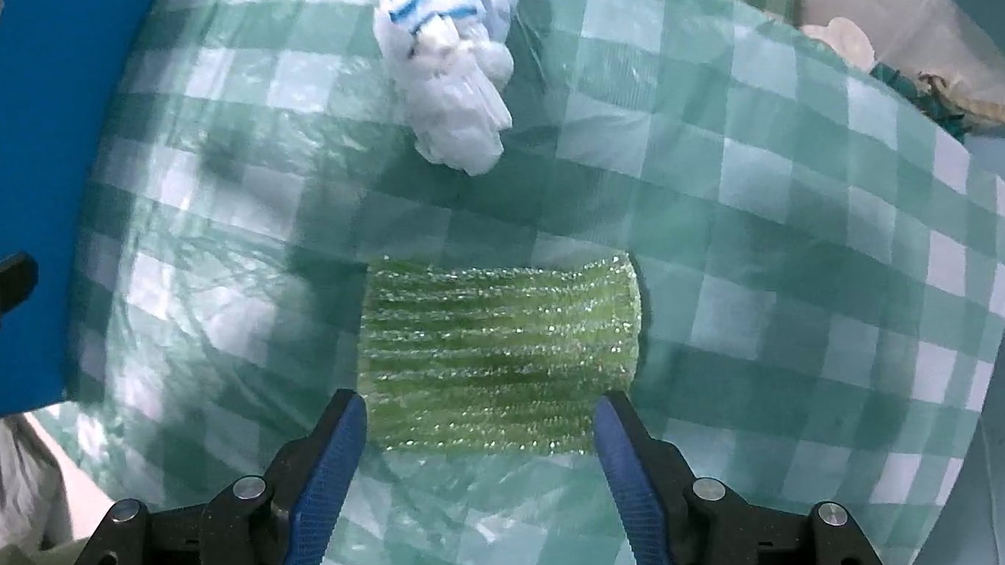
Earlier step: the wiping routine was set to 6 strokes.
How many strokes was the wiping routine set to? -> 6 strokes
Can you tell how far the checked worktop @ (794, 281) is from the camera? -> Approximately 16.0 centimetres.
Tell me the width of the glittery green cloth @ (503, 358) in the real world. -> Approximately 7.1 centimetres.
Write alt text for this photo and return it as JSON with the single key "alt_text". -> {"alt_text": "Two gripper fingers reaching toward a sparkly ribbed green cloth on a green and white checked cover, with a crumpled white plastic bundle nearby"}
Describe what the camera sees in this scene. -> A ribbed green cloth with shiny flecks lies flat on a green and white checked covering, between two dark gripper fingers with blue inner faces. A crumpled white plastic bundle with blue markings sits beyond it. Part of a large blue object shows at the left edge, and some loose items are visible in the top right corner.
The glittery green cloth @ (503, 358) — real length? -> It's about 11.1 centimetres long.
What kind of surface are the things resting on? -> They are resting on a shiny, wrinkled covering with a green and white checked pattern.
Find the distance between the glittery green cloth @ (503, 358) and the checked worktop @ (794, 281). -> roughly 12.8 centimetres
